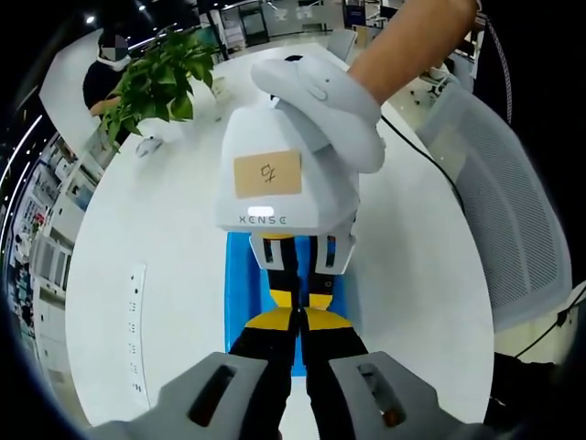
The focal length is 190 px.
From the image, the width of the tan label is estimated at 1.5 cm.
